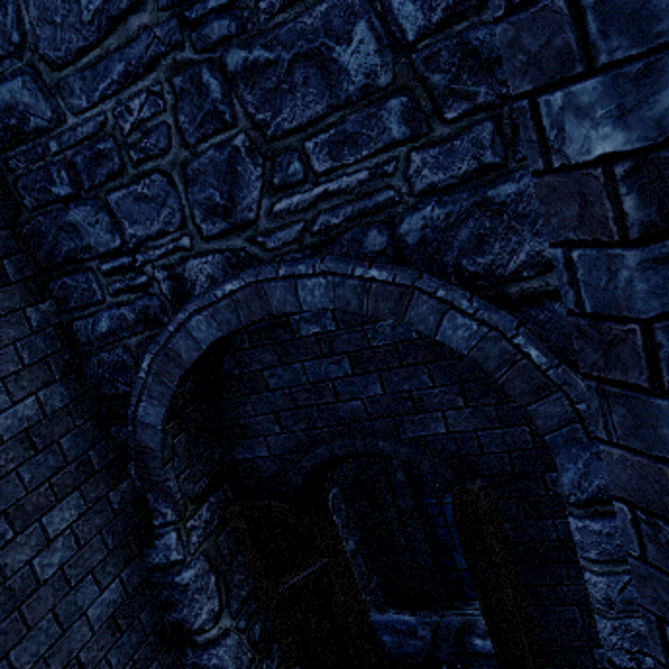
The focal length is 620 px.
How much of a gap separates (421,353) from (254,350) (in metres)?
1.33

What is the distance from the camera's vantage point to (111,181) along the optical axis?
157 inches

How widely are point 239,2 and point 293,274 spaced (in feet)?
4.95

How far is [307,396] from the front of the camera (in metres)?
4.85

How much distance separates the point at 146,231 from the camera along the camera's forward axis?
4.03 metres

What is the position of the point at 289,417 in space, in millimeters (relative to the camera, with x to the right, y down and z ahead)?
(-362, 661, 4979)

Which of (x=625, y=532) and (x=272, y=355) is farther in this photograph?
(x=272, y=355)

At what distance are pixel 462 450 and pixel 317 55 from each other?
112 inches

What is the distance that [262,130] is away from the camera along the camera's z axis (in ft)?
11.5

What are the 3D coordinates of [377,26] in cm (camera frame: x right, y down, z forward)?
(21, -157, 311)

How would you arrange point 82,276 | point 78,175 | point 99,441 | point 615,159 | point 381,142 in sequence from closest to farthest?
point 615,159, point 381,142, point 78,175, point 82,276, point 99,441

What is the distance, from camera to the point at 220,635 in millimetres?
4950

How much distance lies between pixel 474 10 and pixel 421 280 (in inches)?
53.0

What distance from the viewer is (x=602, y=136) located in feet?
4.39

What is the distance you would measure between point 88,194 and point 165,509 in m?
2.37

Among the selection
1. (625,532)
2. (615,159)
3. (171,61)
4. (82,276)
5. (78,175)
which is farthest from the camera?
(82,276)

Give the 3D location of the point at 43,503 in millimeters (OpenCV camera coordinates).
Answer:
(-1959, 1129, 4155)

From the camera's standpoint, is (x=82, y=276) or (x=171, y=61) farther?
(x=82, y=276)

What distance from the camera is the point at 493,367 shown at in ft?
11.3

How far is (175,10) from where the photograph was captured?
136 inches

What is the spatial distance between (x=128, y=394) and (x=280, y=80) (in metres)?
2.52

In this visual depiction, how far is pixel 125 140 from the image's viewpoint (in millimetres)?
3846
